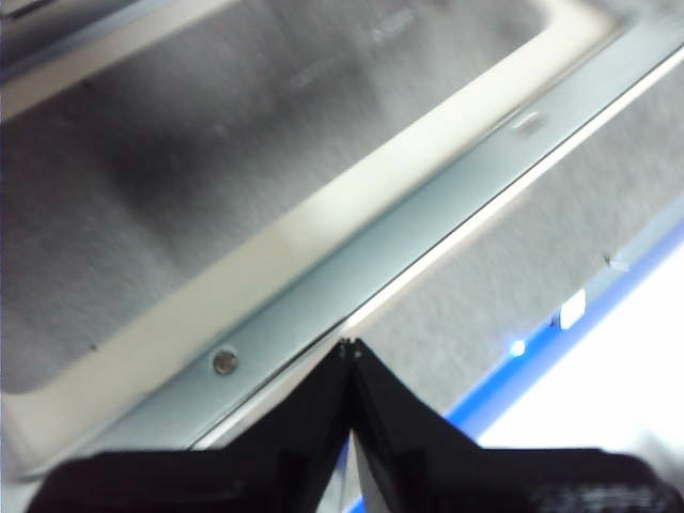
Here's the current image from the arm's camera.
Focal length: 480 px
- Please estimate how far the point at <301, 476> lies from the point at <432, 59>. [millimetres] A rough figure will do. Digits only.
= 267
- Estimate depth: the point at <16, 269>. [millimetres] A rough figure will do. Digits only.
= 217
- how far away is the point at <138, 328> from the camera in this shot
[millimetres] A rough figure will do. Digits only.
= 228
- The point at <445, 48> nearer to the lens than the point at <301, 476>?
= No
